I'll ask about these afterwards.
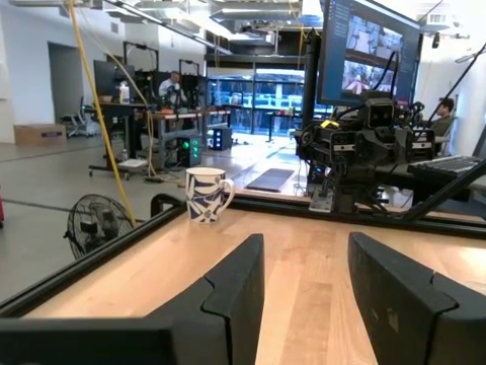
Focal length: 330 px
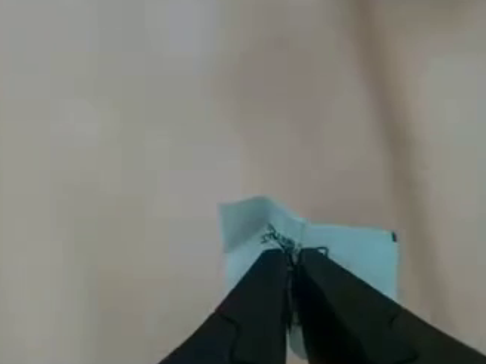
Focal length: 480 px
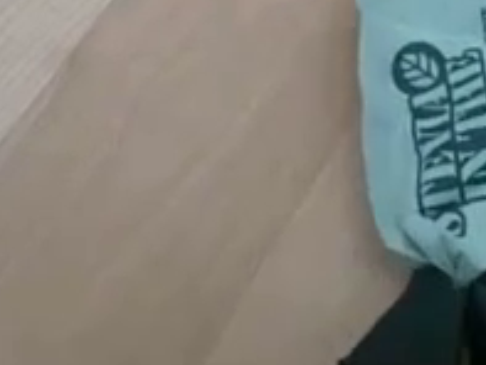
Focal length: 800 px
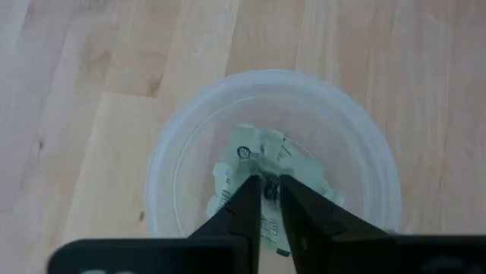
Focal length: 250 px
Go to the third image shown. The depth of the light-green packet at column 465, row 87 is 0.1 meters.
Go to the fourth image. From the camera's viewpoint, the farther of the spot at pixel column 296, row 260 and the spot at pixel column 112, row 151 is the spot at pixel column 112, row 151.
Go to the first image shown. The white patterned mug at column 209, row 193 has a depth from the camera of 0.7 meters.
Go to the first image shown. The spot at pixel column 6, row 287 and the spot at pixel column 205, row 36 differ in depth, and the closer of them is the spot at pixel column 6, row 287.
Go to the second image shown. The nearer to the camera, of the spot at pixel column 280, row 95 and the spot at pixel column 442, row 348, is the spot at pixel column 442, row 348.
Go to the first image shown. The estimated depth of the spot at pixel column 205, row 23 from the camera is 5.3 meters.
